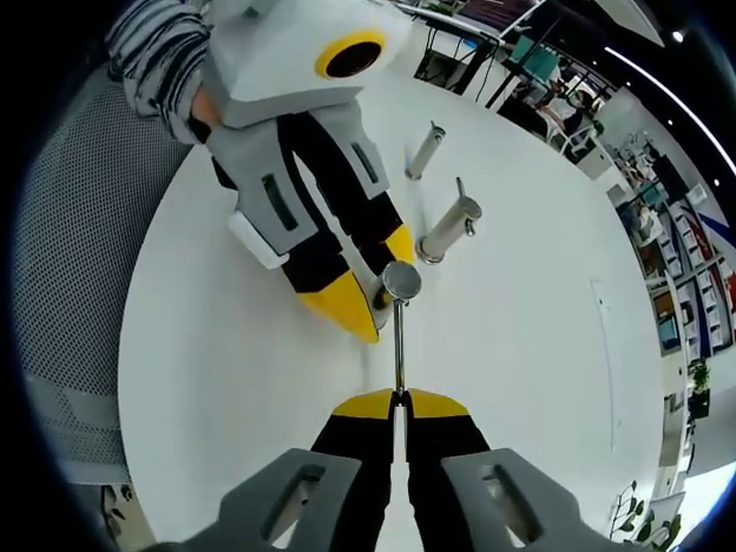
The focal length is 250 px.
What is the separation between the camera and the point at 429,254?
7.76 inches

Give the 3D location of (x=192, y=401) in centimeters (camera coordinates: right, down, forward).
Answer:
(-11.4, 7.9, 11.6)

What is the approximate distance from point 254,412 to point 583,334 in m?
0.37

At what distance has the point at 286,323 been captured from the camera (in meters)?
0.15

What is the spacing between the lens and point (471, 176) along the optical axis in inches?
10.99

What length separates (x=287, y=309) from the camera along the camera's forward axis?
159 millimetres

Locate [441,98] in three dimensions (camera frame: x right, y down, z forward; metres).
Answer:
(0.136, -0.348, 0.382)

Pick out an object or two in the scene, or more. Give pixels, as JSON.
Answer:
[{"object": "thin cotter pin", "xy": [399, 340]}]

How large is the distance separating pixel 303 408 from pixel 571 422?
282 mm

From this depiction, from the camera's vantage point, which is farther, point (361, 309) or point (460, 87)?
point (460, 87)

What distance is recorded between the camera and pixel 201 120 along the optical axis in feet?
0.28

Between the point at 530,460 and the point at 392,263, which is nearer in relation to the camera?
the point at 392,263

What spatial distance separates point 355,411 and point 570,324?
0.946ft

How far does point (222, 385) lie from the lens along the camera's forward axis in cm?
12.7

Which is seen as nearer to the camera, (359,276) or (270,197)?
(270,197)

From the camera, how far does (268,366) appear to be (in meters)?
0.14

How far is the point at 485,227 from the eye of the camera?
244 millimetres

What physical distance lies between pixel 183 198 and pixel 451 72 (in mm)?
2434
